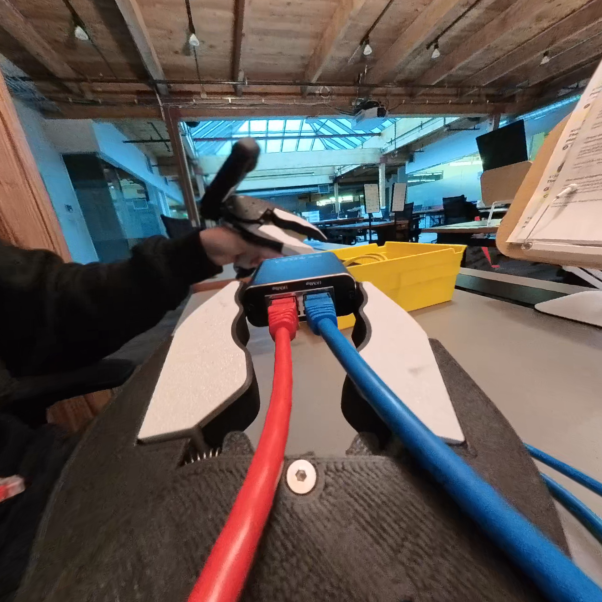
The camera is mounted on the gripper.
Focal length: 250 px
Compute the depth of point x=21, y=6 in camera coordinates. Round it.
about 108 inches
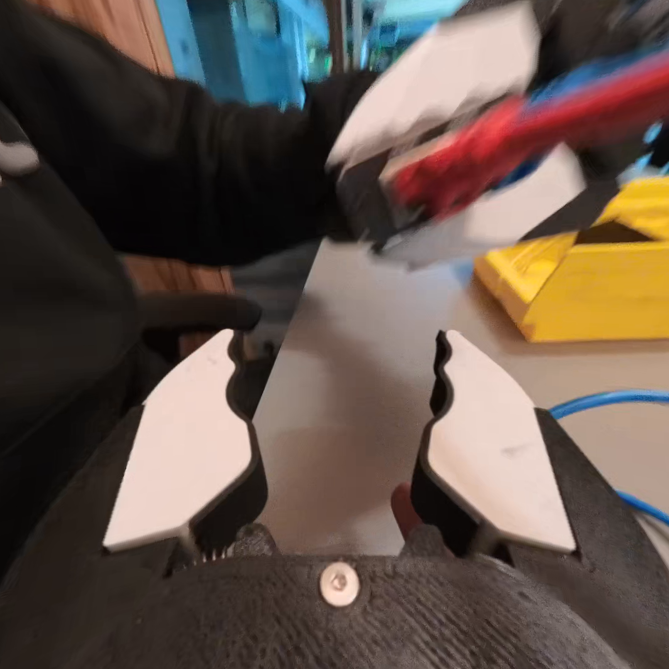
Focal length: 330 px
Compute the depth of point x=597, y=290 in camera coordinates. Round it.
about 11 inches
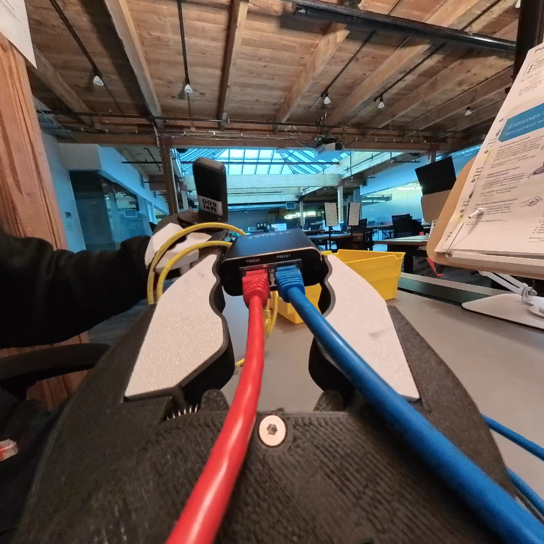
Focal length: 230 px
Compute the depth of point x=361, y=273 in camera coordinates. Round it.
about 18 inches
